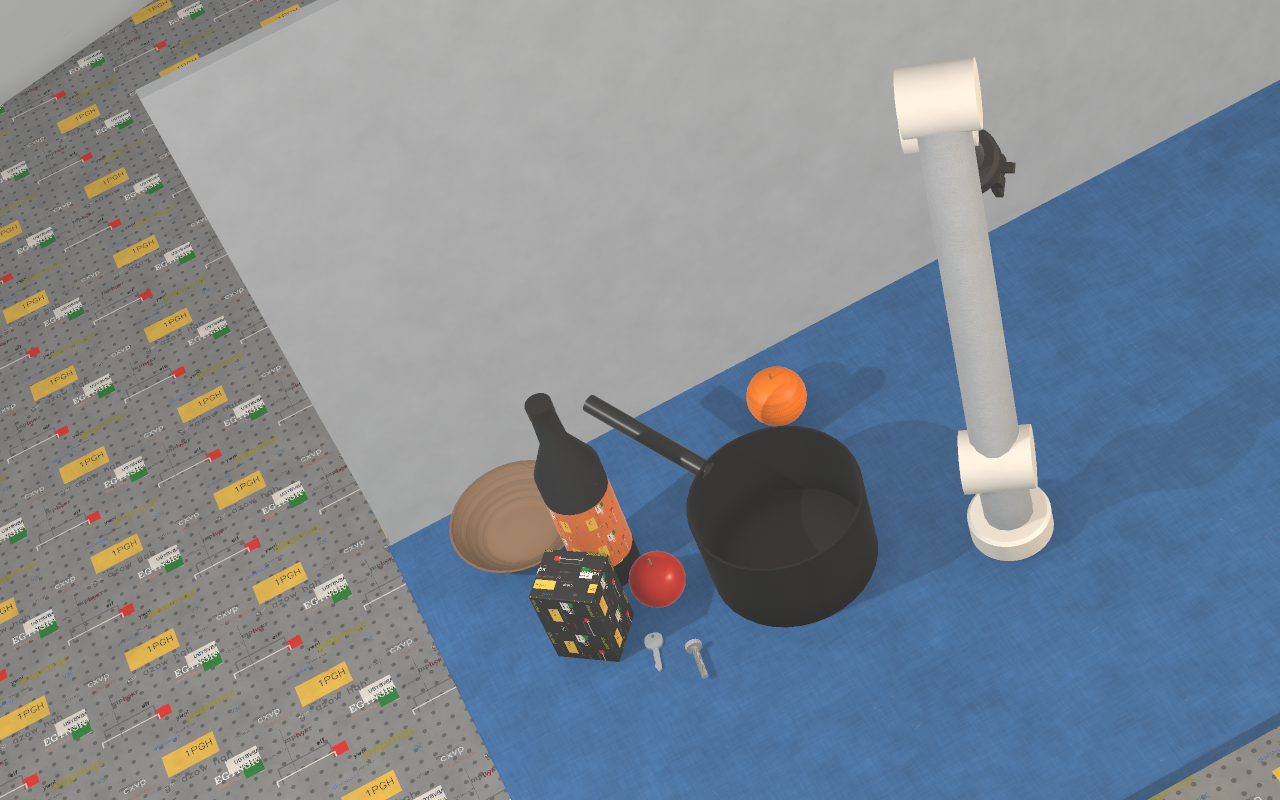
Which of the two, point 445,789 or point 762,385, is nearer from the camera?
point 762,385

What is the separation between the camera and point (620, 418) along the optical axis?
101.84 inches

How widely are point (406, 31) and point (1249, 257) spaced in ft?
3.427

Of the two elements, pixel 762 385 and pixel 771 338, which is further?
pixel 771 338

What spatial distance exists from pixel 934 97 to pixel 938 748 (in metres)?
0.693

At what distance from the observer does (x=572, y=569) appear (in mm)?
2484

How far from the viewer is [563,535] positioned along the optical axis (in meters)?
2.542

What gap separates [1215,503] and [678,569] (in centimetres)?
60.0

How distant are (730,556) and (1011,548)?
32.7 cm

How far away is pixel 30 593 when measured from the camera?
391.9cm

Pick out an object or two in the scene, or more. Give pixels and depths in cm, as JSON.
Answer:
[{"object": "key", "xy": [655, 646], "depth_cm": 253.6}, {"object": "bottle", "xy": [578, 491], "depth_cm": 246.8}]

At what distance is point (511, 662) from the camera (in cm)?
257.6

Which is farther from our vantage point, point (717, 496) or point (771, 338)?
point (771, 338)

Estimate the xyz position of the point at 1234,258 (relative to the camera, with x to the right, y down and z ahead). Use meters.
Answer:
(0.712, -0.169, 2.689)

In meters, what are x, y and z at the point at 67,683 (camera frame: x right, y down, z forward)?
(-0.960, 0.476, 3.769)

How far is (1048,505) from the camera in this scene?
2.488m

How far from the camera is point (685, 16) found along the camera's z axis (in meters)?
2.859

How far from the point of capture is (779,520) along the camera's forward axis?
8.545 ft
